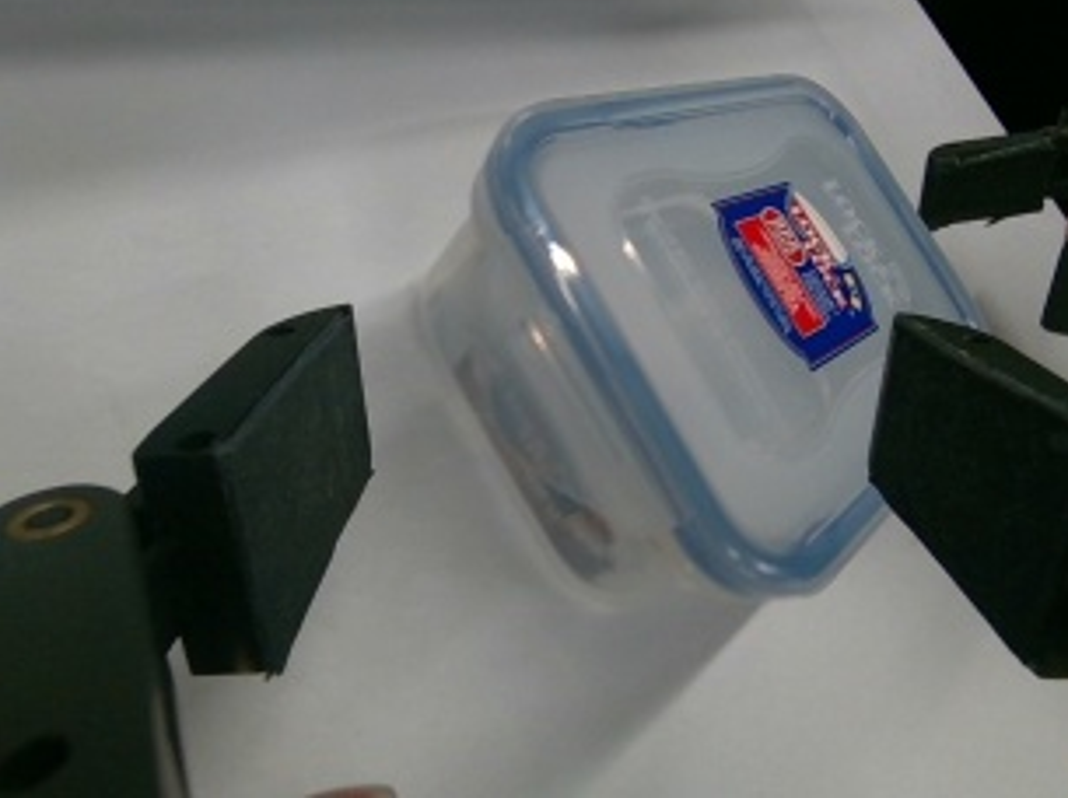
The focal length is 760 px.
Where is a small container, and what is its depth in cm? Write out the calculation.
Pixel: (688, 264)
Edge pixels: (574, 99), (840, 564)
Size in pixels = √((840 - 574)² + (564 - 99)²) = 536 px
True size ≈ 9.2 cm
Depth = focal length × true size / size in pixels = 760 × 9.2 / 536 = 13.0 cm
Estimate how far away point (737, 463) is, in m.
0.123
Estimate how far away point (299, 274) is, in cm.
14.9
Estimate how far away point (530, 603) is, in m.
0.147
